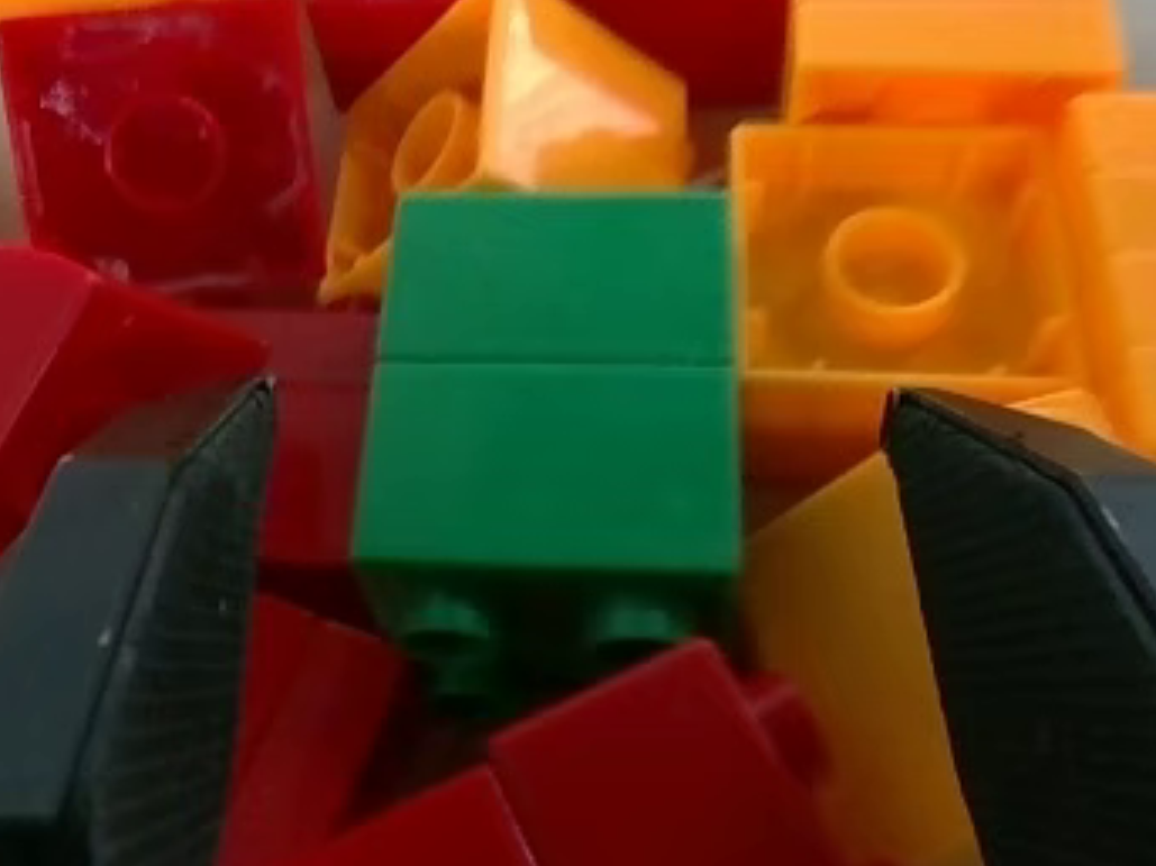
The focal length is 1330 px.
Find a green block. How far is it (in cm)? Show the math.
Position in the image: (500, 274)
Edge pixels: (389, 279), (729, 279)
Size in pixels = 729 - 389 = 340 px
Actual size ≈ 2.9 cm
Depth = focal length * actual size / size in pixels = 1330 * 2.9 / 340 = 11.3 cm
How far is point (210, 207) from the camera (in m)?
0.140
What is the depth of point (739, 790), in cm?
8.8
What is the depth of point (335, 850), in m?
0.091
